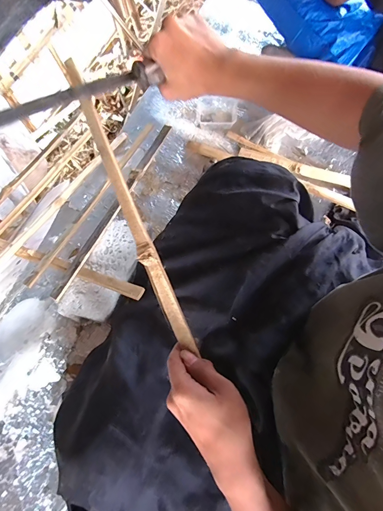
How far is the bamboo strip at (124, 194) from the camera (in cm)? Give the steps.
Opposite edges: (65, 62), (188, 350)
Physical size ≈ 38.8 cm
Size in the image = √((188 − 65)² + (350 − 62)²) = 313 px
Focal length ≈ 310 px
Distance = focal length × physical size / size in the image = 310 × 38.8 / 313 = 38.4 cm
